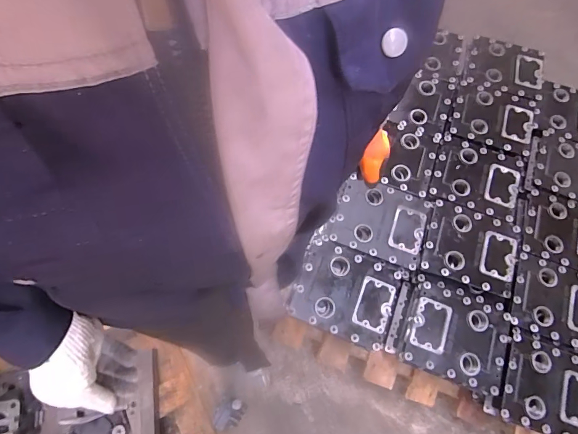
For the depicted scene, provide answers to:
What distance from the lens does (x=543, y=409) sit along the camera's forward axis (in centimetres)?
89.9

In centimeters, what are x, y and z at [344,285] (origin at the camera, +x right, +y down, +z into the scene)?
(14.7, 17.7, 96.8)

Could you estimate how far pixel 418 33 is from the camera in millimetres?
198

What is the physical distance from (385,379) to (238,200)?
3.417 ft

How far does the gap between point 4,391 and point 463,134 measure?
4.828 ft

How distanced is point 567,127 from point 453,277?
2.430 feet

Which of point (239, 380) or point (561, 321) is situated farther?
point (239, 380)

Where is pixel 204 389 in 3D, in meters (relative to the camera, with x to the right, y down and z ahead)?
(-0.237, 0.493, 1.090)

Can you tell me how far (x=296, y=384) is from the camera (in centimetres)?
117.7

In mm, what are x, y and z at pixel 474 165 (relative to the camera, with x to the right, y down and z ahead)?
(568, -157, 1104)

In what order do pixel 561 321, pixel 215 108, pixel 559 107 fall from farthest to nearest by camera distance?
pixel 559 107, pixel 561 321, pixel 215 108

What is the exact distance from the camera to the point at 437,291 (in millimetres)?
1003

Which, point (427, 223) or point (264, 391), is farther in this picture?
point (264, 391)

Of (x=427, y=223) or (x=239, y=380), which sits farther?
(x=239, y=380)

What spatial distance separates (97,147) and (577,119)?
5.097ft

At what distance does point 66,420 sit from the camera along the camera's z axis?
0.887 metres

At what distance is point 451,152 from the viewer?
1119 mm

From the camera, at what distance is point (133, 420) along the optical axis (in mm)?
1004

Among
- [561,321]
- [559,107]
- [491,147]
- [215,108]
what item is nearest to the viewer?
[215,108]

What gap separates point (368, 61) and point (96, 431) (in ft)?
3.660

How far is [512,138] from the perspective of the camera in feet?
3.692

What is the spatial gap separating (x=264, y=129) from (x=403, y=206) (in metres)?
0.964

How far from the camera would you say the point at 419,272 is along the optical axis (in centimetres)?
103.3
